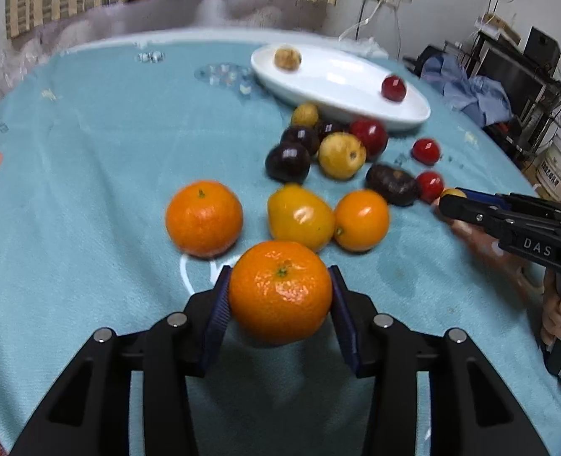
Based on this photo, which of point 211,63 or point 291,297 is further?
point 211,63

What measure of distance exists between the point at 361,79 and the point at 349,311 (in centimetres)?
39.6

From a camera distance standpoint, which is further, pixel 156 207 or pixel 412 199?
pixel 412 199

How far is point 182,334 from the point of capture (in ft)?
0.24

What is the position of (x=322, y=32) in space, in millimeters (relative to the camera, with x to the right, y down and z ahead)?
(196, -880, 915)

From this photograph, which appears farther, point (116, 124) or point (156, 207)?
point (116, 124)

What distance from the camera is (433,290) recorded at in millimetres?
146

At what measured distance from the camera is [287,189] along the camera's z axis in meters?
0.14

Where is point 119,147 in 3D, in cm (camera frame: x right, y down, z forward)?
(-13.9, -6.6, 18.3)

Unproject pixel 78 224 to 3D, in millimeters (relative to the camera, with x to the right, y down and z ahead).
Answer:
(-133, 1, 132)

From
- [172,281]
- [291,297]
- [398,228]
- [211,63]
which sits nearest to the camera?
[291,297]

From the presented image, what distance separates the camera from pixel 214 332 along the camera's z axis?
0.270 ft

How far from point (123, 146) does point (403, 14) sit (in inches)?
56.33

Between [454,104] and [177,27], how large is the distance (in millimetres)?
1187

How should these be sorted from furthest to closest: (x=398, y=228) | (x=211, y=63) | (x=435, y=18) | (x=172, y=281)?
1. (x=435, y=18)
2. (x=211, y=63)
3. (x=398, y=228)
4. (x=172, y=281)

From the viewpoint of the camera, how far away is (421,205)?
0.20 m

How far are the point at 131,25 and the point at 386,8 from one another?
1175 mm

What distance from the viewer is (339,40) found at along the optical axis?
1.782 feet

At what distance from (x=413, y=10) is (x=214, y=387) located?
1.56m

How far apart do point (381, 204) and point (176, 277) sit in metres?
0.13

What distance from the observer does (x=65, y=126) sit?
18.1 centimetres

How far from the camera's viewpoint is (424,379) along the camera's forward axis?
109 millimetres

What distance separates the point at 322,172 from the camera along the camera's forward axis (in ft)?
0.67
